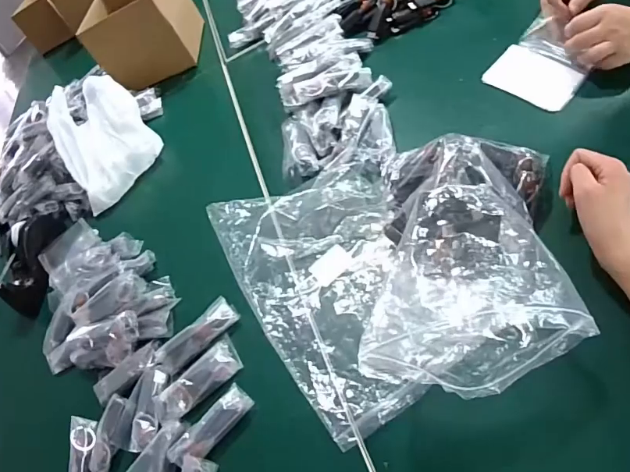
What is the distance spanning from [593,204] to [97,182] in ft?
2.050

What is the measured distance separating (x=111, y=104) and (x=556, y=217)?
2.015 ft

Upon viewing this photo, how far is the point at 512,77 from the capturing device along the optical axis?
20.43 inches

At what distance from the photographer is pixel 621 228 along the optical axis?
13.19 inches

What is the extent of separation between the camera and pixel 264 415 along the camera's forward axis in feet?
1.373

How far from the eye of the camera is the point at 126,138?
649 mm

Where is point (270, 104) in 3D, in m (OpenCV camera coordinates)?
(-0.063, -0.183, 0.649)

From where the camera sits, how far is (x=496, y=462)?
0.337 metres

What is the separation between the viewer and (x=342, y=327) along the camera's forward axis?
0.446 metres

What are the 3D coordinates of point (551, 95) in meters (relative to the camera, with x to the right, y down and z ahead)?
(0.271, -0.163, 0.489)

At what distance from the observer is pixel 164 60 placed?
755 millimetres

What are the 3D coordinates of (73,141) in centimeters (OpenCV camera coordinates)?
(-36.5, -13.8, 64.4)

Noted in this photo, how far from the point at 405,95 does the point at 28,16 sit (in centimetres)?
109.2

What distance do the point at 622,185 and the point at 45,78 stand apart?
1.314m

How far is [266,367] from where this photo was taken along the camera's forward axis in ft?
1.455

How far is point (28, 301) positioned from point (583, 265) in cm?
70.9

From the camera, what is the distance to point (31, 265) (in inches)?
23.74
